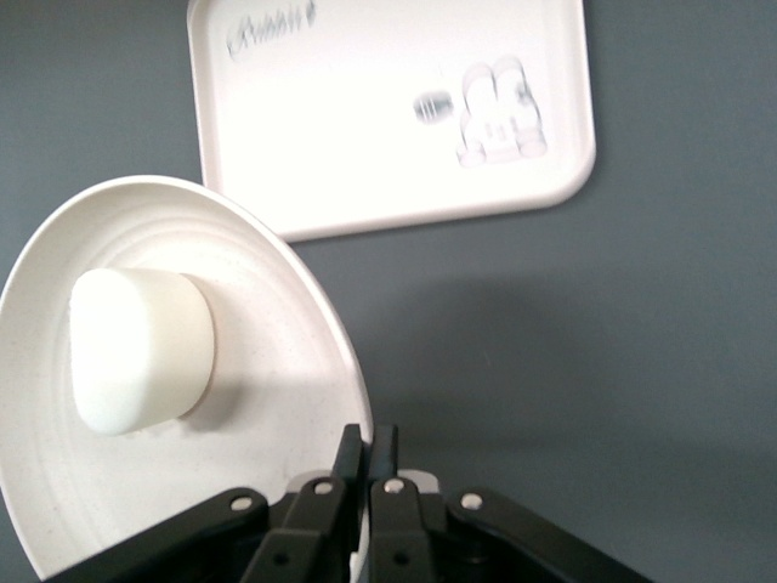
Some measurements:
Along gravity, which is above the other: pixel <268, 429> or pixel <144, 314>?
Pixel <144, 314>
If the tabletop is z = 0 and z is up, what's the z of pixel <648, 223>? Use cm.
About 0.0 centimeters
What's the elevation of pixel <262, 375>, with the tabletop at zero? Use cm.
About 17.7 centimeters
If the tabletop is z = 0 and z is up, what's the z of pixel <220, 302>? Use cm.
About 17.8 centimeters
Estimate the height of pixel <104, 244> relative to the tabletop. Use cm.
About 18.4 centimeters
